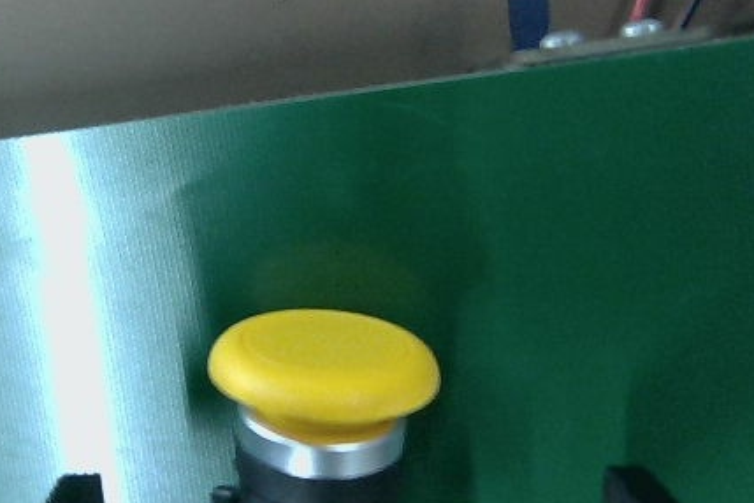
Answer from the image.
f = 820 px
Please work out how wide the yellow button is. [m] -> 0.025 m
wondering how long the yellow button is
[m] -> 0.041 m
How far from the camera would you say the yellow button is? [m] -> 0.140 m
